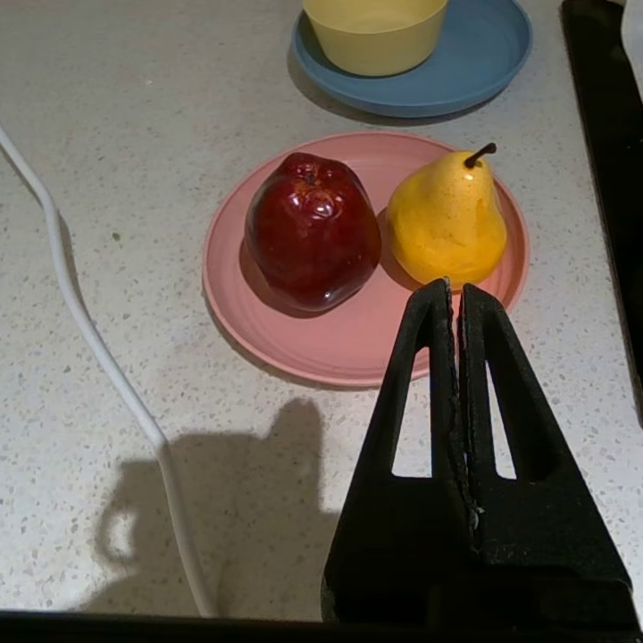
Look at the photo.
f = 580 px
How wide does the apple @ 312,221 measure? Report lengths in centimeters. Close to 7.0cm.
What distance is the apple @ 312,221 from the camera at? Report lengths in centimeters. 29.9cm from the camera.
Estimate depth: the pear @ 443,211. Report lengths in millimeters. Roughly 316mm.
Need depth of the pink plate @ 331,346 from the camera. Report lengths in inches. I'd estimate 13.8in.
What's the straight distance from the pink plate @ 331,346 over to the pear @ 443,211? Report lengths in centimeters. Roughly 10.4cm.
